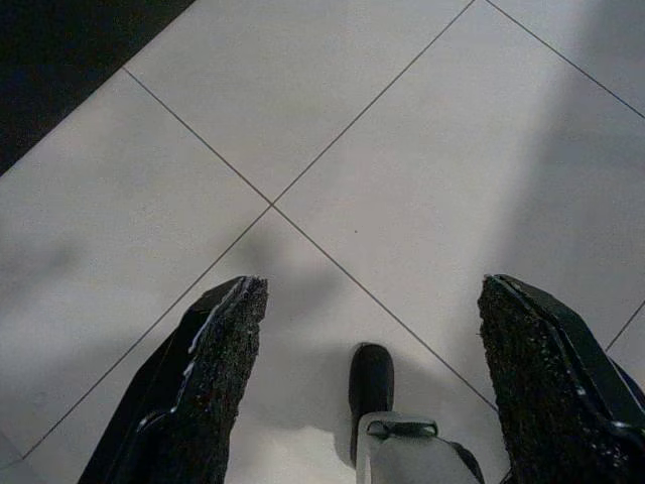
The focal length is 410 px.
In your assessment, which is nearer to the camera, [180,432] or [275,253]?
[180,432]

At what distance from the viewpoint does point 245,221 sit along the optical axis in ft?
2.340

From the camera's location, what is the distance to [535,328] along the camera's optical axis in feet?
0.269

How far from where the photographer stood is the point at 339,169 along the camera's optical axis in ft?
2.399

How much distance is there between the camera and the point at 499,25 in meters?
0.793

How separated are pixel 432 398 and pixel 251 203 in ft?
1.471

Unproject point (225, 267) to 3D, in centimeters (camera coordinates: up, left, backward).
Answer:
(-4.6, 17.3, -70.1)

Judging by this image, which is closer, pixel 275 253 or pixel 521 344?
pixel 521 344

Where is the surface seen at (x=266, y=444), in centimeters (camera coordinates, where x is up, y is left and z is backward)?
(-31.9, 9.3, -63.8)

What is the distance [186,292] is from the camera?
2.244 ft

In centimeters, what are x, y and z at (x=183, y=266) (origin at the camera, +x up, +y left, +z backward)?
(-4.4, 24.0, -69.0)

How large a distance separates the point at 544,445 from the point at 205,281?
0.663 meters

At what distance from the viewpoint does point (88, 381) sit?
0.668m

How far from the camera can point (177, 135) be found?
745 mm

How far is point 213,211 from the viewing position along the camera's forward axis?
71.2 centimetres

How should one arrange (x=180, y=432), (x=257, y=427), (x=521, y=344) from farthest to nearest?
1. (x=257, y=427)
2. (x=521, y=344)
3. (x=180, y=432)

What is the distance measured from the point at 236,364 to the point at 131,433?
0.108 feet

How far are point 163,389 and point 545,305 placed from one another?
0.247ft

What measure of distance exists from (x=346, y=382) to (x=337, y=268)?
0.614 ft

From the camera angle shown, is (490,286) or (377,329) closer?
(490,286)

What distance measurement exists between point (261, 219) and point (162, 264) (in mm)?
184

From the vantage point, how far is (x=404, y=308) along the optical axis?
0.686 m

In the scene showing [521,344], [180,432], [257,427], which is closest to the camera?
[180,432]
